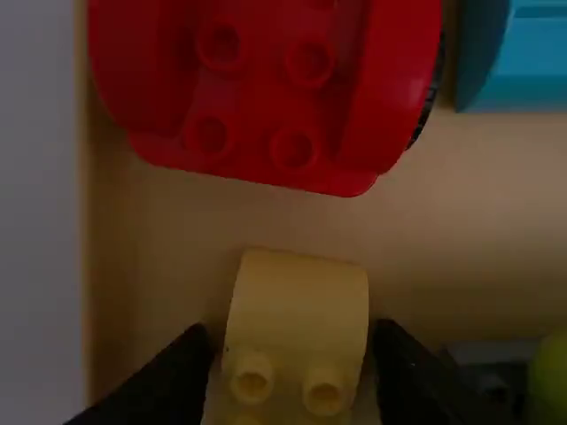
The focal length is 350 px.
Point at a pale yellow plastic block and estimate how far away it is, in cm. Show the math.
Position in the image: (297, 305)
Endpoints: (226, 334), (364, 351)
Span in pixels = sqrt((364 - 226)^2 + (351 - 334)^2) = 139 px
Real span: about 3.2 cm
Depth = focal length * real span / span in pixels = 350 * 3.2 / 139 = 8.1 cm
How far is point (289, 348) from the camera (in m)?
0.08
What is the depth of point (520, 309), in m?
0.10
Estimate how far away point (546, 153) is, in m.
0.09
